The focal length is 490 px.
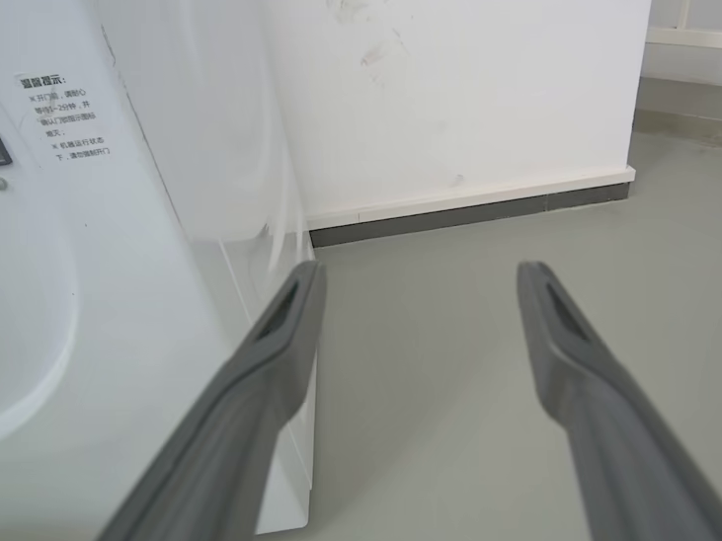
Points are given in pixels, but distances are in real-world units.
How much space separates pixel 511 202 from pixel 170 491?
39.16 inches

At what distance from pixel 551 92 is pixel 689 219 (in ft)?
1.288

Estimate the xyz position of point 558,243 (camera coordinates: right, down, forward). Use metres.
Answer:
(0.388, -0.054, 0.926)

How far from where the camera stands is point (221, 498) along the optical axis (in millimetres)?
68

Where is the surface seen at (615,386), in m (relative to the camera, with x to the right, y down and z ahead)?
(0.042, 0.019, 0.077)

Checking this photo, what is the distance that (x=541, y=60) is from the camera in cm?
82.6

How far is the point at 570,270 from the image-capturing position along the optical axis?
85.8cm

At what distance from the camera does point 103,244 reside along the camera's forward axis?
0.325m

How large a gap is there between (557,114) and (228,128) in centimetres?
66.3

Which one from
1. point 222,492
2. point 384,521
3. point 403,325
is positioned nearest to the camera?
point 222,492

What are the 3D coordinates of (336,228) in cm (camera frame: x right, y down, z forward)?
(-5.0, -8.9, 102.4)

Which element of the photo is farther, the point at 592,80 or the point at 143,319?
the point at 592,80

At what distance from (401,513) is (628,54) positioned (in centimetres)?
83.8

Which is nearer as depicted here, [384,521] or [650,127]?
[384,521]

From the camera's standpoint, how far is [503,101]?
868 mm

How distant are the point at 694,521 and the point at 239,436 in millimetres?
62

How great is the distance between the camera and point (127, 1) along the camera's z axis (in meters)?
0.286

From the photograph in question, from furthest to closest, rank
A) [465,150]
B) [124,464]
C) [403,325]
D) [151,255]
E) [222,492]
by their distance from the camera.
[465,150] → [403,325] → [124,464] → [151,255] → [222,492]

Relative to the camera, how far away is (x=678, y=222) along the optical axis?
913mm

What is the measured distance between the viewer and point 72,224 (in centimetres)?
31.6

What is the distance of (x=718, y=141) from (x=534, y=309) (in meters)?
1.401

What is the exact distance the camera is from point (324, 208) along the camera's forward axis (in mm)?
1001

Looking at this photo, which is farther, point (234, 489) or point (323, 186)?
point (323, 186)
